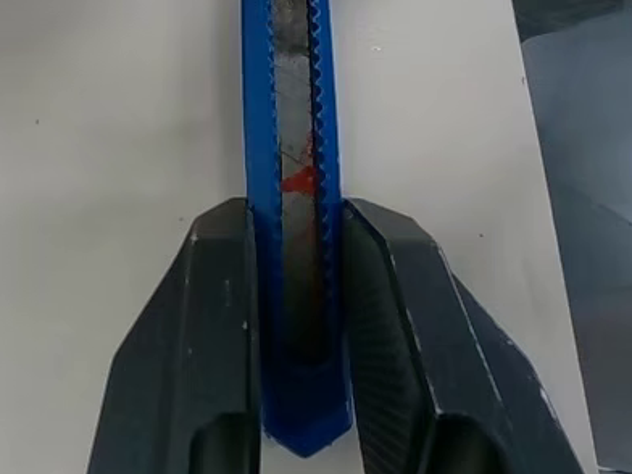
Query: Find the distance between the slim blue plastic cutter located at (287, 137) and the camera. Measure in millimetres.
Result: about 99 mm
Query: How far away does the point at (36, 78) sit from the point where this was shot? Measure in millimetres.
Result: about 102 mm
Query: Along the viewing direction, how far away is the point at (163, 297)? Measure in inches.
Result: about 3 in
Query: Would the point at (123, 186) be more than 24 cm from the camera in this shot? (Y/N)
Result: N
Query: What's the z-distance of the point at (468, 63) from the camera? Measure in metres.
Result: about 0.12 m
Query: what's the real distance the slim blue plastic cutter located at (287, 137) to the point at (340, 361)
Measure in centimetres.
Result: about 3 cm
